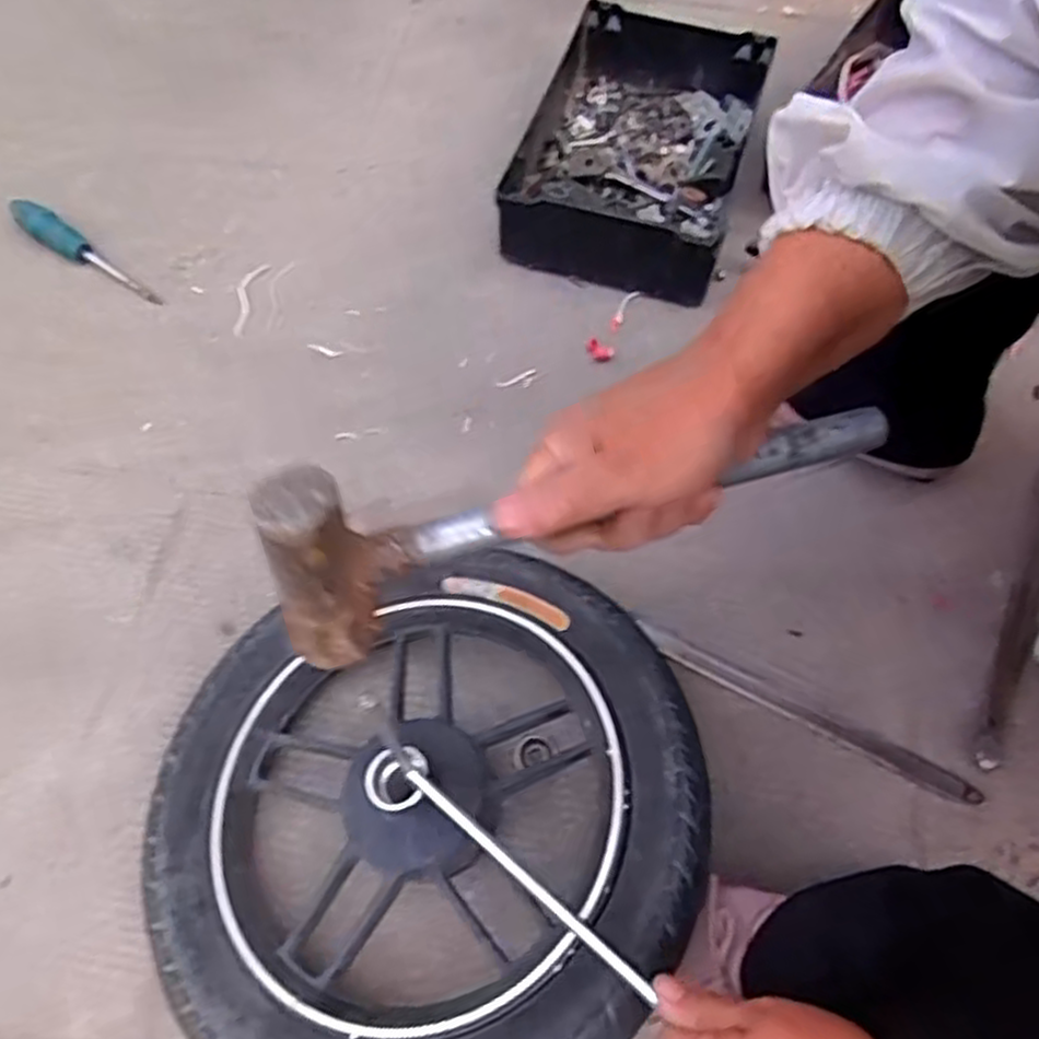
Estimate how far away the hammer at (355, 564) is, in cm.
36.8
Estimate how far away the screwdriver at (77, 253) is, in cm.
80.4
